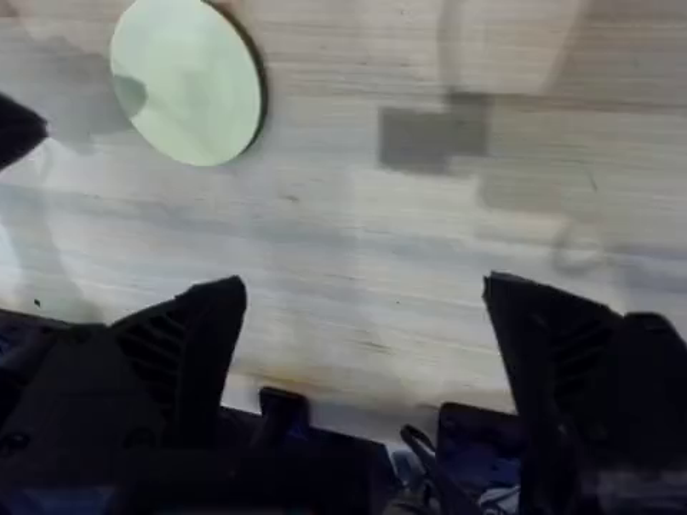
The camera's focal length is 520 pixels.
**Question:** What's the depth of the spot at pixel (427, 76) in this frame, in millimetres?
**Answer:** Approximately 309 millimetres.

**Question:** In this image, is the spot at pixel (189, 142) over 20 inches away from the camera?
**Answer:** No.

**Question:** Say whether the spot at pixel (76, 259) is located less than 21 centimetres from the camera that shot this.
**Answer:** No.

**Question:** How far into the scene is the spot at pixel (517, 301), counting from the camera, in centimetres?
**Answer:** 16.3 centimetres, roughly.

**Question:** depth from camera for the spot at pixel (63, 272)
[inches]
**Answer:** It's about 20.0 inches away.

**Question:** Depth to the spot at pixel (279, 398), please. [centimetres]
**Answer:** Its depth is about 48.5 centimetres.

